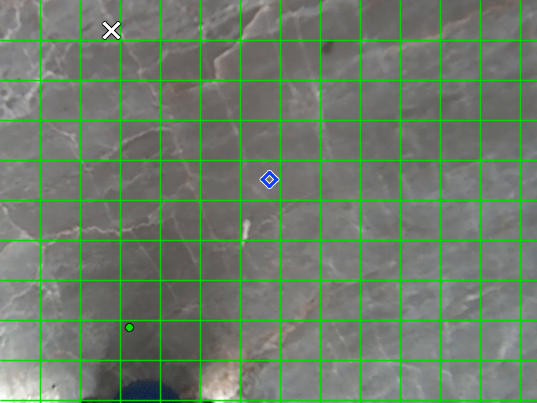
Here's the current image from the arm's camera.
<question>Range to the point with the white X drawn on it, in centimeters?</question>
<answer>7.9</answer>
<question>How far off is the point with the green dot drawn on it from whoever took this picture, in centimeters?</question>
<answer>9.0</answer>
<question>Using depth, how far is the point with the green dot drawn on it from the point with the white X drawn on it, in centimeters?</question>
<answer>6.9</answer>
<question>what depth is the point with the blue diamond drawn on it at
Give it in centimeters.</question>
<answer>9.8</answer>
